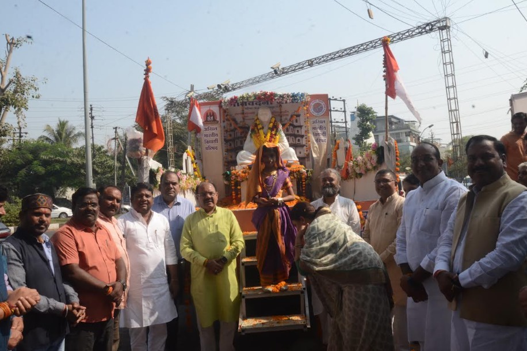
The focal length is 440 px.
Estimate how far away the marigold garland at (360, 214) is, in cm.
639.5
